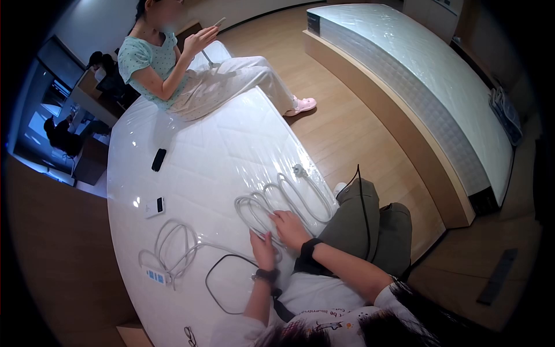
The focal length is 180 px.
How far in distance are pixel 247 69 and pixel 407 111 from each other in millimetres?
900

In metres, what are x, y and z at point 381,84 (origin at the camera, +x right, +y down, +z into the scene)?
(0.658, -0.597, 0.850)

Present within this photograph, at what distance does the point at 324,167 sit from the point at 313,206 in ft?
1.82

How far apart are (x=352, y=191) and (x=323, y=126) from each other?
0.74 m

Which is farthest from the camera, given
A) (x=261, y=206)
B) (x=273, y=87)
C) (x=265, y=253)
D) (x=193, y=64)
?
(x=193, y=64)

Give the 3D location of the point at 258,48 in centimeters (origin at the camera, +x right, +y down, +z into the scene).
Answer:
(-21.3, -151.1, 162.9)

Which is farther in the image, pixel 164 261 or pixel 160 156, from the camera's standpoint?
pixel 160 156

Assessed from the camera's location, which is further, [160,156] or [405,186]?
[405,186]

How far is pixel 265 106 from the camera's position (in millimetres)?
678

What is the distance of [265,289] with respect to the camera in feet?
1.28

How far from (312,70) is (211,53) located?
0.87m

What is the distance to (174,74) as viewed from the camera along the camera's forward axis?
1.651 feet

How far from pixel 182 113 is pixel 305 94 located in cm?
108.1

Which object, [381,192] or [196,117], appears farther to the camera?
[381,192]

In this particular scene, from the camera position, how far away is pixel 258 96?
2.311 feet

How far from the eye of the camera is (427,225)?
76.8cm

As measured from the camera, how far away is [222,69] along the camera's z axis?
74.3 centimetres

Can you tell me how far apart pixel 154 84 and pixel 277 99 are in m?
0.64

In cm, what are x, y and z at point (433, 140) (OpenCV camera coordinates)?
(88.3, -22.3, 68.8)

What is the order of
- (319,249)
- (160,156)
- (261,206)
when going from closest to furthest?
1. (319,249)
2. (261,206)
3. (160,156)

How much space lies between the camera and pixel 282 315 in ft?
1.12

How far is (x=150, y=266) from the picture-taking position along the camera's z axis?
555 millimetres

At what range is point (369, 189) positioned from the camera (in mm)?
480
